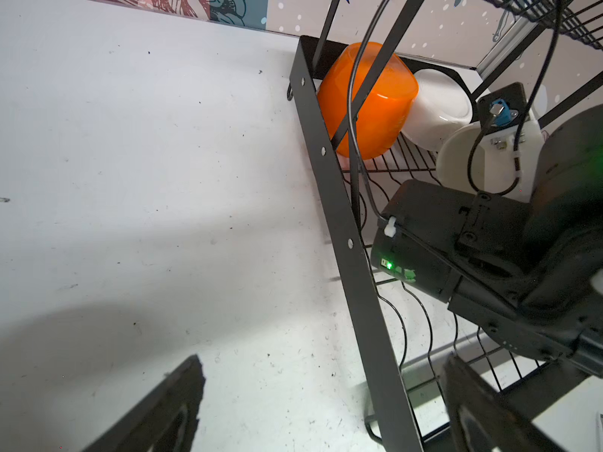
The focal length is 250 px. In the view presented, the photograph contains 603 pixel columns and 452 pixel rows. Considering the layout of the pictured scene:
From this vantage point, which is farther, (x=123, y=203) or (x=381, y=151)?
(x=381, y=151)

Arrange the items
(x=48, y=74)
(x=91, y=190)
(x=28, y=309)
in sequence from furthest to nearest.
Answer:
(x=48, y=74)
(x=91, y=190)
(x=28, y=309)

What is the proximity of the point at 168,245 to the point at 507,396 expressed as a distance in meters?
0.359

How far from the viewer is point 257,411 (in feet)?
0.677

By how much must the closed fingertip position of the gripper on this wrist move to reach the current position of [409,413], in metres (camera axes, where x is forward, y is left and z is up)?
(0.066, -0.063, -0.064)

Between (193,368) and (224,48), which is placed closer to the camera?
(193,368)

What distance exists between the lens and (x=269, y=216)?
27.5 centimetres

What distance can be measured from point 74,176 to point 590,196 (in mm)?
347

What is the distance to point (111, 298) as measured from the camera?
212 mm

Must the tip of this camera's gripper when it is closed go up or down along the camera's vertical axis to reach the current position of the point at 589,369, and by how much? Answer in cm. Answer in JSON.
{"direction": "down", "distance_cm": 1.9}

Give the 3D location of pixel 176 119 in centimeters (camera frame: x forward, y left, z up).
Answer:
(29.2, 13.8, 11.0)

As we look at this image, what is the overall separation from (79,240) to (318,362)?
0.727 ft

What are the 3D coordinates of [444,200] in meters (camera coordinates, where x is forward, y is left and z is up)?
(0.157, -0.093, 0.016)

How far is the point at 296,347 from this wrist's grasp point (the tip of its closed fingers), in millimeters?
147

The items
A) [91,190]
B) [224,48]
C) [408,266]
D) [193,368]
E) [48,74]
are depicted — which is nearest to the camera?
[193,368]

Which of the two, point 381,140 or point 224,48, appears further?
point 224,48

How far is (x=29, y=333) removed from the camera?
0.630 ft

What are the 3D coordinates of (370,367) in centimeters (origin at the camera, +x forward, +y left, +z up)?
(19.4, -5.4, -10.1)

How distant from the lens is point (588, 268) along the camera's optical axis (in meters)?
0.089

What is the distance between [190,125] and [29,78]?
14.5 centimetres

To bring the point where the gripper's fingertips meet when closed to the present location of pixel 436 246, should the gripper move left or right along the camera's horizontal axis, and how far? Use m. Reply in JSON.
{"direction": "right", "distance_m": 0.073}

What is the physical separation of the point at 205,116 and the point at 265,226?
0.146 m

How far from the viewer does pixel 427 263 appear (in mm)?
156

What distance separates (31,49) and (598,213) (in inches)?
18.26

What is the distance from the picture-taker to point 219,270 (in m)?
0.241

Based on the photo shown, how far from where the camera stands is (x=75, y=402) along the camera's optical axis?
0.184 m

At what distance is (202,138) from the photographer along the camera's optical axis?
29.2cm
